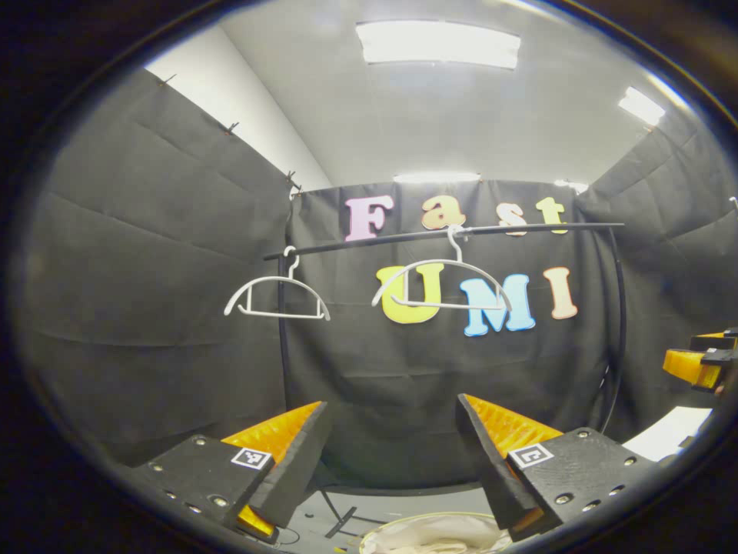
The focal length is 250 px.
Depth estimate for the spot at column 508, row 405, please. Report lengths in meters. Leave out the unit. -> 0.843
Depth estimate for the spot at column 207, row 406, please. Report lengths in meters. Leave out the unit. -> 0.642
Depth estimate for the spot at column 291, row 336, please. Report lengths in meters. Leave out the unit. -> 1.128
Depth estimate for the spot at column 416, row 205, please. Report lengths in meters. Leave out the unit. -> 1.344
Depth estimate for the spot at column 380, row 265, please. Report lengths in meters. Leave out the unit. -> 1.263
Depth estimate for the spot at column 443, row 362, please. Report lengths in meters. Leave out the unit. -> 0.987
